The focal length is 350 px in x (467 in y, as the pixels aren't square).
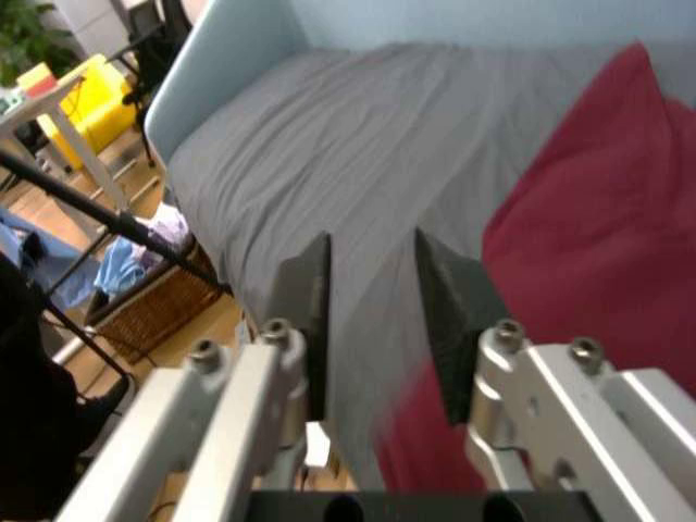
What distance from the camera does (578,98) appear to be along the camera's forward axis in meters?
0.423

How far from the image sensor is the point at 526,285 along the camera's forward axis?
292mm

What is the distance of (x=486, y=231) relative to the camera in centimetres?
35.5
